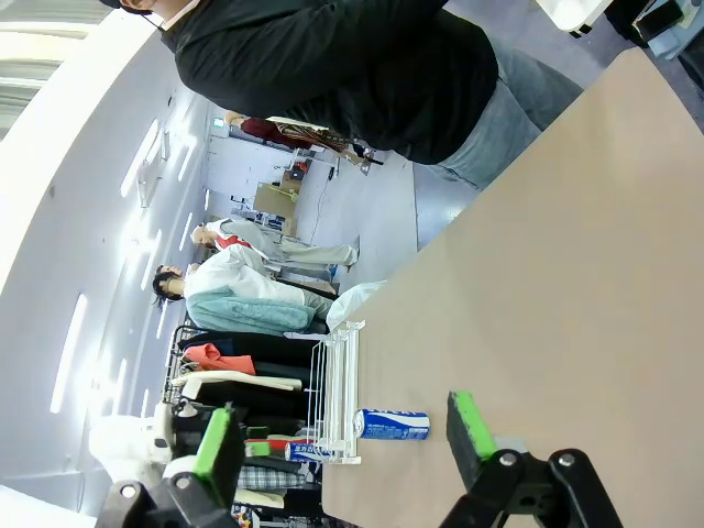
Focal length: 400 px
camera-nearest of pixel (261, 55) and pixel (205, 473)	Pixel (205, 473)
camera-nearest of pixel (315, 65) and pixel (562, 466)	Pixel (562, 466)
camera-nearest of pixel (245, 67) and pixel (475, 443)	Pixel (475, 443)
depth at pixel (256, 24)	20.8 inches
distance between pixel (256, 24) and pixel (562, 466)	25.8 inches
